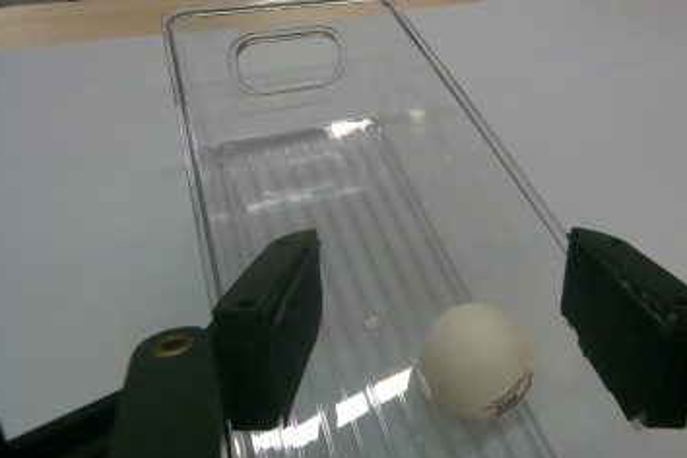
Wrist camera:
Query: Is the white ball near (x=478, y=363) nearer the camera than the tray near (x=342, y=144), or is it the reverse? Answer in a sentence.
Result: Between the white ball near (x=478, y=363) and the tray near (x=342, y=144), the one closer to the camera is the white ball.
